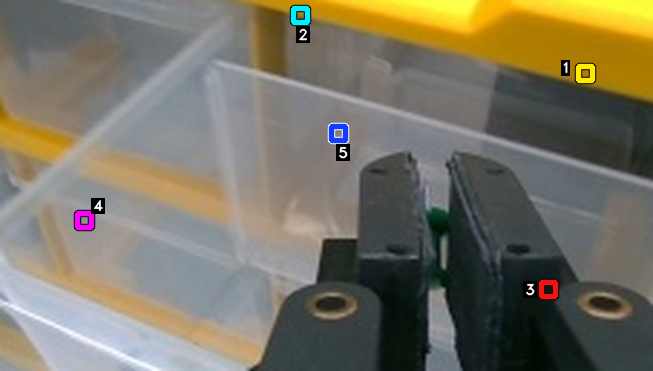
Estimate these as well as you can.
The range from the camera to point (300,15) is 161 millimeters.
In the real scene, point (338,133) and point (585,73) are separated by 57 millimeters, point to point.
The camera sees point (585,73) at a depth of 126 millimeters.
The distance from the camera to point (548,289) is 77 millimeters.
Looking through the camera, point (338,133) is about 148 millimeters away.
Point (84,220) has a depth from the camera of 131 millimeters.
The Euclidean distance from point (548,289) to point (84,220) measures 93 millimeters.
